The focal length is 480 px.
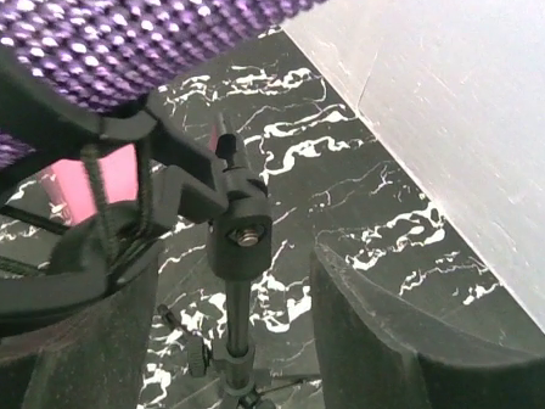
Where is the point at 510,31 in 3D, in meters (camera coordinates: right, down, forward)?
(0.176, -0.129, 0.362)

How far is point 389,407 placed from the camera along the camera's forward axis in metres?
0.066

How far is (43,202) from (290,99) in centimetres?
30.3

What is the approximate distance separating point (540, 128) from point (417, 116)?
0.129 m

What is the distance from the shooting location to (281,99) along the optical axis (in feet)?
1.880

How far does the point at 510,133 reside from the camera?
398mm

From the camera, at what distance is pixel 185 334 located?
16.35 inches

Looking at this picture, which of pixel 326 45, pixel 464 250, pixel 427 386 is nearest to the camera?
pixel 427 386

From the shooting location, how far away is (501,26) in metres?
0.367

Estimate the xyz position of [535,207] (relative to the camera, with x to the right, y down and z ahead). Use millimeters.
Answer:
(214, 2, 404)

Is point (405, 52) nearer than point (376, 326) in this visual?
No

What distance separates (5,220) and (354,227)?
0.352 metres

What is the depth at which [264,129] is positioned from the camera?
54.7cm

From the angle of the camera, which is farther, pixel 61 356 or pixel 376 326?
pixel 376 326

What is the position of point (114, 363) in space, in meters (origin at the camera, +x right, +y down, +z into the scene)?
(-0.030, 0.030, 0.089)

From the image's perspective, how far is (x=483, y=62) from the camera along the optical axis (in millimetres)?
394

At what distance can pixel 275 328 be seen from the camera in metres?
0.425

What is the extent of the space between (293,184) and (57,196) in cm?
23.7

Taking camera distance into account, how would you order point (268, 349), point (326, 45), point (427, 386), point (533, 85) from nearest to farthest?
point (427, 386) < point (533, 85) < point (268, 349) < point (326, 45)

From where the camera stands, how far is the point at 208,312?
0.428 metres

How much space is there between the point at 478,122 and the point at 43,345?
1.378 ft

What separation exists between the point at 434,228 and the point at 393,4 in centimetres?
22.1

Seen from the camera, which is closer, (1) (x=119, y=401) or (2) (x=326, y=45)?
(1) (x=119, y=401)
